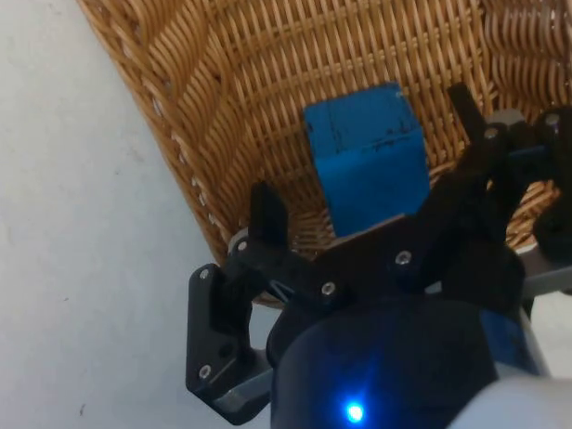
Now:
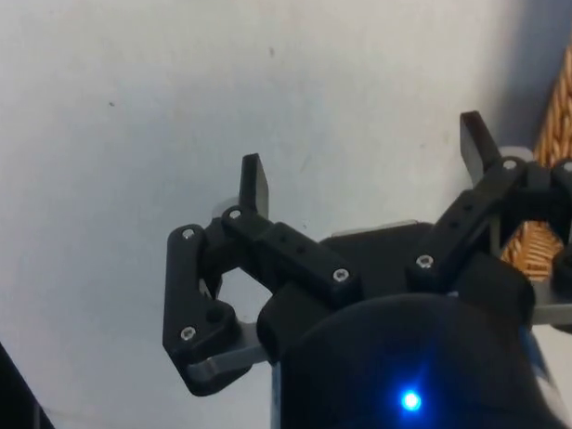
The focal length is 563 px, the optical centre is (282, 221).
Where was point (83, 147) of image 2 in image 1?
out of view
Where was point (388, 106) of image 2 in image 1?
[44, 145]
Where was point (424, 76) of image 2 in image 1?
[55, 99]
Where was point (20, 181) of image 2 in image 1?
out of view
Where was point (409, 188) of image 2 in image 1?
[144, 221]
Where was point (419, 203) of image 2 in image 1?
[168, 231]
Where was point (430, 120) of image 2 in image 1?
[102, 142]
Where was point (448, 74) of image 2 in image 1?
[79, 86]
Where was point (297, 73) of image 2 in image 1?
out of view
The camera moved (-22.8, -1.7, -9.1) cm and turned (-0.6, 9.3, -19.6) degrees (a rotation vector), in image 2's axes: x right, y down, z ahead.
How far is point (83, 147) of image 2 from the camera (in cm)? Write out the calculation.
Match in image 1: out of view, so can't triangulate
Depth by eye ≈ 39.9 cm
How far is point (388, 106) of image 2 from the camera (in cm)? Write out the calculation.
Match in image 1: (44, 145)
Lens distortion: small
Without the rotation = (44, 145) rotated by (0.6, -9.3, 19.6) degrees = (-26, 34)
Disparity in x = -26 - 388 = -414 px
Pixels from centre = -26 - 282 = -308 px
Depth = (focal length · move right - pixels from centre · move ahead) / disparity = (563 · (-22.8) - (-308) · (-9.1)) / (-414) = (-12836.4 - 2802.8) / (-414) = -15639.2 / (-414) = 37.8 cm
